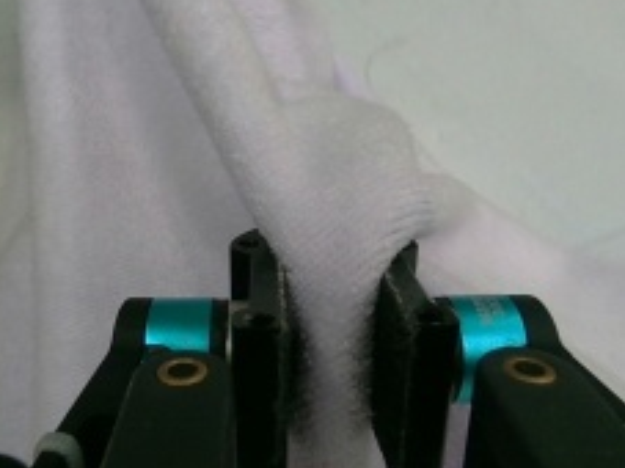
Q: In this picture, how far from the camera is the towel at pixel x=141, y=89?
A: ~15.2 centimetres
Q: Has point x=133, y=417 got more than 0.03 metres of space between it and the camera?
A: yep
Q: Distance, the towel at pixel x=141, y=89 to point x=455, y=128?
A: ~16.9 centimetres
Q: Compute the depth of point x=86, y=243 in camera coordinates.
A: ~14.7 centimetres
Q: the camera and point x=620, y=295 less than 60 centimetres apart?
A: yep
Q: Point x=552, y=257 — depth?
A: ~23.8 centimetres
